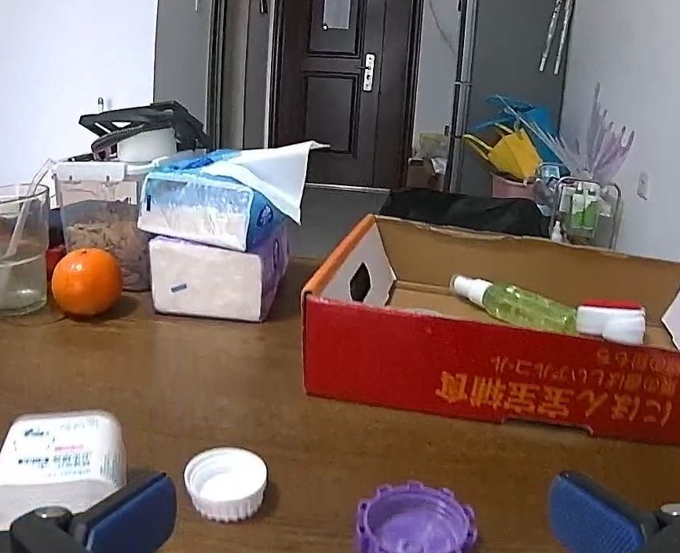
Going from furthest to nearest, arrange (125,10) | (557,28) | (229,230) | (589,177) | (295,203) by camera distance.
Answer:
(557,28)
(125,10)
(589,177)
(295,203)
(229,230)

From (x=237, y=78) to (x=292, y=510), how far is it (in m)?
3.979

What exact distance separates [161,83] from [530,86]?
186.7 cm

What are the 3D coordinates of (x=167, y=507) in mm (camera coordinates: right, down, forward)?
(-41, 53, 125)

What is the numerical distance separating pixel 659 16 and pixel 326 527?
200.0 cm

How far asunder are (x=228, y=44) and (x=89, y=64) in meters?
1.470

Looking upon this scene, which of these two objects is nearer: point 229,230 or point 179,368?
point 179,368

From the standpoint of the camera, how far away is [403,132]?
184.24 inches

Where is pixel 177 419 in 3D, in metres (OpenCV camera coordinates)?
(-0.101, 0.087, 0.347)

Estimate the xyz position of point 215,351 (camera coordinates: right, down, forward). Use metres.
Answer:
(-0.094, 0.056, 0.434)

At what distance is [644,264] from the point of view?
514 mm

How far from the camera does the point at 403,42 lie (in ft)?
14.625

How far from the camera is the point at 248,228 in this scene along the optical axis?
0.459 metres

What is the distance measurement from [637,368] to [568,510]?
0.789 ft

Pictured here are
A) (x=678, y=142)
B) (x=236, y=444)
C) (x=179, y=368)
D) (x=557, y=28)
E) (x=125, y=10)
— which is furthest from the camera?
(x=557, y=28)

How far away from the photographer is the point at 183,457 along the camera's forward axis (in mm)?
312

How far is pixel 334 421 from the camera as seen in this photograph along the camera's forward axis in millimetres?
354

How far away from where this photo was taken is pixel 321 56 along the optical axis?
4554mm

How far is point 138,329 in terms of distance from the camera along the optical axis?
0.463 meters

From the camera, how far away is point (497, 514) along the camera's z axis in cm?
27.8

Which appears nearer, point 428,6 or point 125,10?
point 125,10

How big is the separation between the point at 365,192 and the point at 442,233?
415.9cm

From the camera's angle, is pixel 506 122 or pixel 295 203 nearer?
pixel 295 203
